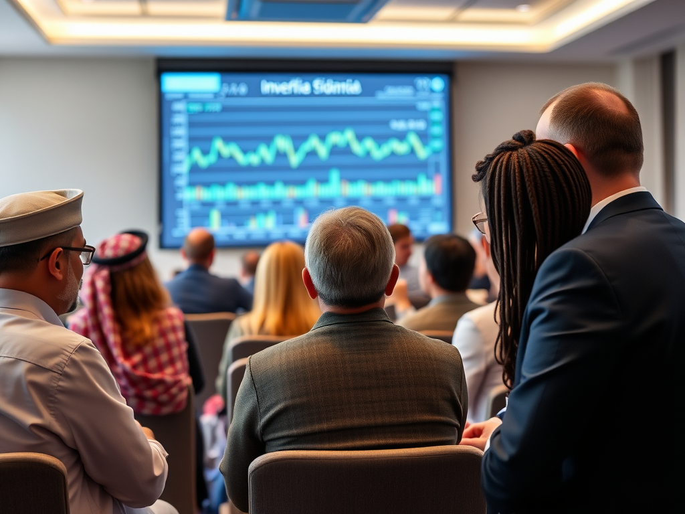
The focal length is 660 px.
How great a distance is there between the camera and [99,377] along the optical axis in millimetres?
1382

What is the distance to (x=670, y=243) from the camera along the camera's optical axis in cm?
102

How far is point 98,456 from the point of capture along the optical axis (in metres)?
1.39

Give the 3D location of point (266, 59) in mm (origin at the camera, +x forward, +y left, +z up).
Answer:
(6414, 733, 1903)

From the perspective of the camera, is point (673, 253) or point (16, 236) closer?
point (673, 253)

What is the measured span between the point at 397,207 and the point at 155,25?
2.86 m

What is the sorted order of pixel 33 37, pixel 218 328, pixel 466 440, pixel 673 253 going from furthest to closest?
pixel 33 37 → pixel 218 328 → pixel 466 440 → pixel 673 253

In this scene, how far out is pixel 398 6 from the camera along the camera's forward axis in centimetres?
606

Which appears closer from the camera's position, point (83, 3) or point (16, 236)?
point (16, 236)

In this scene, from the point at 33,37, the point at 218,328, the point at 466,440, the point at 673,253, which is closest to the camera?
the point at 673,253

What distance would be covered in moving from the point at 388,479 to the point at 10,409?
756 mm

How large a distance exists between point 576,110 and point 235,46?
5.28 metres

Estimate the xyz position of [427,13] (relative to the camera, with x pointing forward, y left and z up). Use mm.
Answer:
(6254, -803, 2290)

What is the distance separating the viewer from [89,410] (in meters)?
1.36

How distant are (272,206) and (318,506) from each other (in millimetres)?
5493

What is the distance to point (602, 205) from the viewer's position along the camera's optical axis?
1.12 meters

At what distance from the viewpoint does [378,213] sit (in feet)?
22.0

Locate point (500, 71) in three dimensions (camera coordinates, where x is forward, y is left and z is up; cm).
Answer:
(708, -169, 197)

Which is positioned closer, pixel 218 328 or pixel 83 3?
pixel 218 328

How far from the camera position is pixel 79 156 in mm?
6426

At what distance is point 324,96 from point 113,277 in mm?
4595

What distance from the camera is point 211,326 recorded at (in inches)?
131

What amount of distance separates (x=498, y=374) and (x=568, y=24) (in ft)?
16.5
